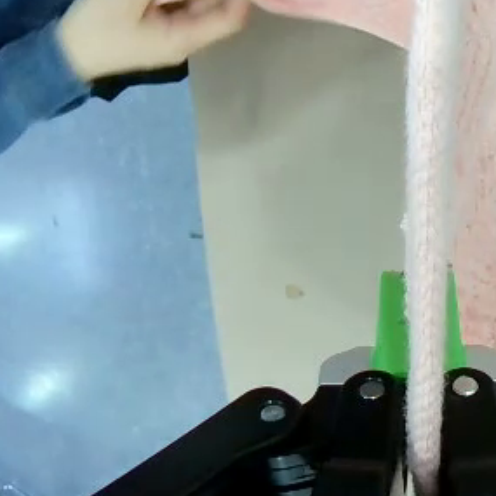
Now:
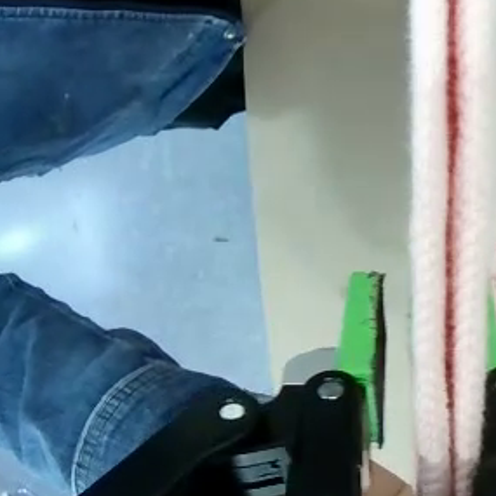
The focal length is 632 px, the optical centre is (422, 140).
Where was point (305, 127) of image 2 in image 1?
[252, 126]
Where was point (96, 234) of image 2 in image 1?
[75, 230]
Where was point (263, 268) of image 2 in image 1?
[216, 267]
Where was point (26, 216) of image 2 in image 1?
[8, 213]
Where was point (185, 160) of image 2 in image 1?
[161, 157]
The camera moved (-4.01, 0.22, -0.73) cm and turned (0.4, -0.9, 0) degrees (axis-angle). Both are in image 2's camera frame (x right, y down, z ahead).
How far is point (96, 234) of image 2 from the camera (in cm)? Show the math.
In image 1: (75, 230)
Lens distortion: too large to triangulate
Estimated depth ≈ 191.6 cm
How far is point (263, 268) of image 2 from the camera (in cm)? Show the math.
In image 1: (216, 267)
Lens distortion: too large to triangulate
Estimated depth ≈ 64.5 cm
